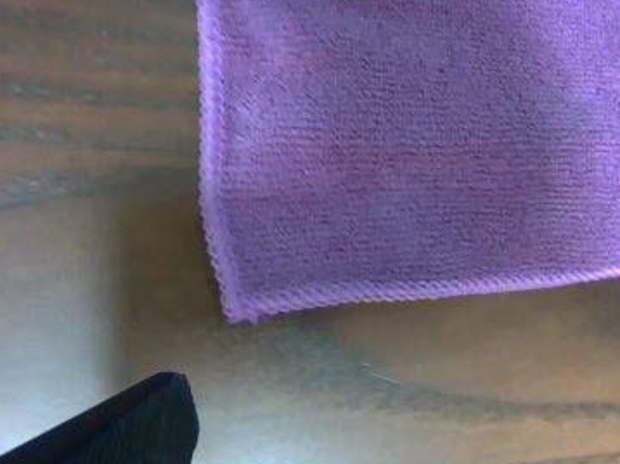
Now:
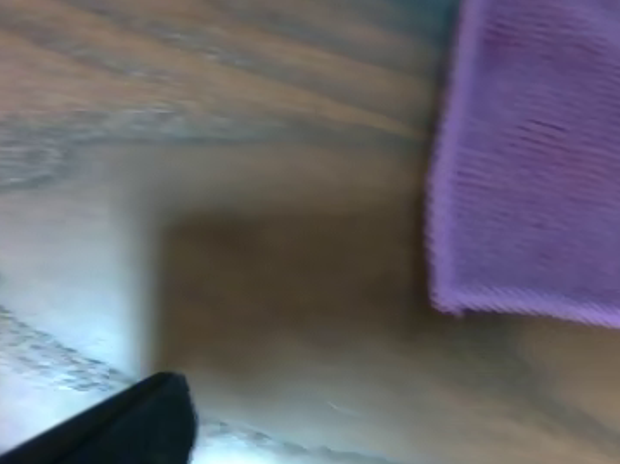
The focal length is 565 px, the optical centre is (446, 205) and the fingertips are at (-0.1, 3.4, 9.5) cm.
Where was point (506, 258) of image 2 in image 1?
[298, 259]
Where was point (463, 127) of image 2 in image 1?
[219, 147]
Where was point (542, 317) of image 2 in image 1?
[347, 305]
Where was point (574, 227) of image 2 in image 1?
[361, 216]
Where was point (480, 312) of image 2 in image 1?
[280, 313]
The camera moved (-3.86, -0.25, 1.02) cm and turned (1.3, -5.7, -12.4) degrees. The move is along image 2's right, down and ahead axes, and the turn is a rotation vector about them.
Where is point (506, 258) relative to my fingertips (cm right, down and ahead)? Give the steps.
Match in image 1: (298, 259)
Lens distortion: small
Corrected for the turn = (298, 259) rotated by (-1.3, 5.7, 12.4) degrees = (347, 244)
Shift in x = 347 − 506 = -159 px
Pixels from centre = 347 − 446 = -99 px
Depth = (focal length × move right − pixels from centre × move ahead) ÷ shift = (565 × (-3.86) − (-99) × 1.02) ÷ (-159) = (-2180.9 − (-100.98)) ÷ (-159) = -2079.92 ÷ (-159) = 13.1 cm
Right of the camera = (x − centre x) × depth ÷ focal length = (506 − 446) × 13.1 ÷ 565 = 1.4 cm
Down from the camera = (y − centre y) × depth ÷ focal length = (258 − 205) × 13.1 ÷ 565 = 1.2 cm
From the fingertips = (right, down, depth) − fingertips = (1.4, 1.2, 13.1) − (-0.1, 3.4, 9.5) = (1.5, -2.2, 3.6) cm
Is that point where the fingertips would close? no
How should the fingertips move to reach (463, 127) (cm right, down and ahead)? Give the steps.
Match in image 1: (219, 147)
Lens distortion: small
Corrected for the turn = (219, 147) rotated by (-1.3, 5.7, 12.4) degrees = (298, 122)
Shift in x = 298 − 463 = -165 px
Pixels from centre = 298 − 446 = -148 px
Depth = (focal length × move right − pixels from centre × move ahead) ÷ shift = (565 × (-3.86) − (-148) × 1.02) ÷ (-165) = (-2180.9 − (-150.96)) ÷ (-165) = -2029.94 ÷ (-165) = 12.3 cm
Right of the camera = (x − centre x) × depth ÷ focal length = (463 − 446) × 12.3 ÷ 565 = 0.4 cm
Down from the camera = (y − centre y) × depth ÷ focal length = (127 − 205) × 12.3 ÷ 565 = -1.7 cm
From the fingertips = (right, down, depth) − fingertips = (0.4, -1.7, 12.3) − (-0.1, 3.4, 9.5) = (0.5, -5.1, 2.8) cm
Is that point where the fingertips would close? no
